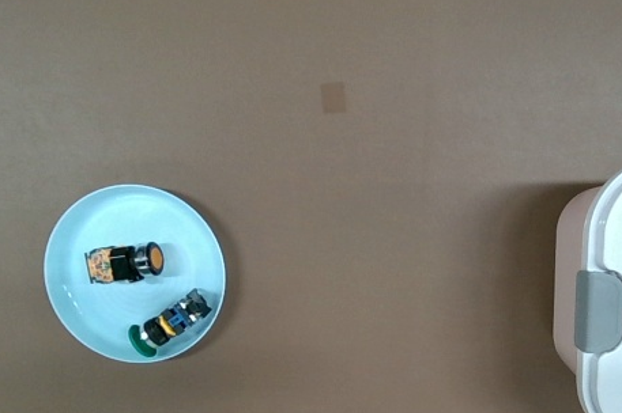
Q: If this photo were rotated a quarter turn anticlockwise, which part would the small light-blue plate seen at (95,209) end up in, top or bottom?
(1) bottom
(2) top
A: 1
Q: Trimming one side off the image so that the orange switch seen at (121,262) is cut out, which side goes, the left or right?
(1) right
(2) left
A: 2
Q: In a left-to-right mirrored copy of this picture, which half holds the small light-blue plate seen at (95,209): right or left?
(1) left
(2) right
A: 2
